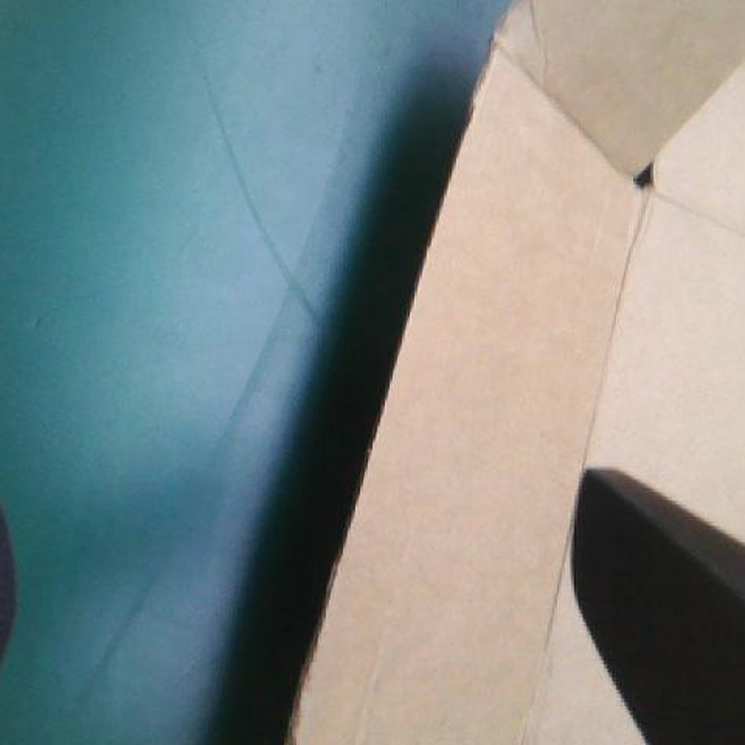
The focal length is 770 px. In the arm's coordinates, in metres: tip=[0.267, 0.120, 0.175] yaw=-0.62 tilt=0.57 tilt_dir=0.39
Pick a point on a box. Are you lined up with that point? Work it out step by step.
Box: at (596, 326)
Going straight down, the gripper lands at: (175, 487)
Gap right in the picture: about 0.147 m
Gap up in the picture: about 0.047 m
Picture right, in the arm's axes = (cos(yaw), sin(yaw)) = (cos(-0.62), sin(-0.62)) = (0.814, -0.581)
Picture up, in the arm's axes = (-sin(yaw), cos(yaw)) = (0.581, 0.814)
Move = gap right * picture right + gap up * picture up = 0.147 * (0.814, -0.581) + 0.047 * (0.581, 0.814) = (0.147, -0.047) m
Goal = tip + move = (0.267, 0.120) + (0.147, -0.047) = (0.414, 0.073) m
Length of the move = sqrt(0.147^2 + (-0.047)^2) = 0.154 m
Lined up (within 0.02 m)? 0.154 >= 0.02, so no
